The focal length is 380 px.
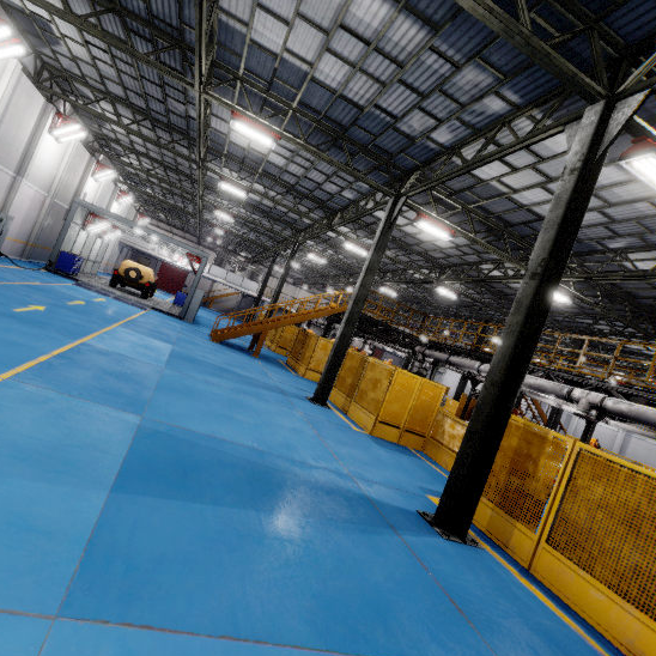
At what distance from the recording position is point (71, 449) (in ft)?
14.4

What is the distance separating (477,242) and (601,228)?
12.9ft

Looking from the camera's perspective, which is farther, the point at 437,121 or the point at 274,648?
the point at 437,121

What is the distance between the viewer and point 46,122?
17.8m

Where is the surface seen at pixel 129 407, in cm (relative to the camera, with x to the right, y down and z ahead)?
(-336, 133, 636)

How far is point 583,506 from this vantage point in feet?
20.2

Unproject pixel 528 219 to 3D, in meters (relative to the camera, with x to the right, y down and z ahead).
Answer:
(7.45, -4.08, 14.57)

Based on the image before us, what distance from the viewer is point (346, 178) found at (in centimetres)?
1683

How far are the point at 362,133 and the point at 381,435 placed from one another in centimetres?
999

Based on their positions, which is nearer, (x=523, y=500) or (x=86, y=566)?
(x=86, y=566)

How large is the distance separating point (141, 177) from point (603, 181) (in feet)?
105

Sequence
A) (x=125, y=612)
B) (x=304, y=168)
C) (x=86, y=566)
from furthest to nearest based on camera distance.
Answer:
(x=304, y=168) → (x=86, y=566) → (x=125, y=612)

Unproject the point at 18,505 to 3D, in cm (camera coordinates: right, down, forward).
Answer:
(-267, 152, 322)

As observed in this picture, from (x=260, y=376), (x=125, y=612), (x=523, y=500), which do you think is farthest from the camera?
(x=260, y=376)

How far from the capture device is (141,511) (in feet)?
12.6

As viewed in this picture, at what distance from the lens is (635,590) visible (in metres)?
5.29

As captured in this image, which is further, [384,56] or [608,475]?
[384,56]

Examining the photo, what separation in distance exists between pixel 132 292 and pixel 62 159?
9.19m

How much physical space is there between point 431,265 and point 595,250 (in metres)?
10.4

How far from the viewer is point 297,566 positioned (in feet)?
13.3

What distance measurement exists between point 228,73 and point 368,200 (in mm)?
7676

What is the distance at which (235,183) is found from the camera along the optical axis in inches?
763

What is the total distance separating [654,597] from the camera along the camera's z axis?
5102 millimetres
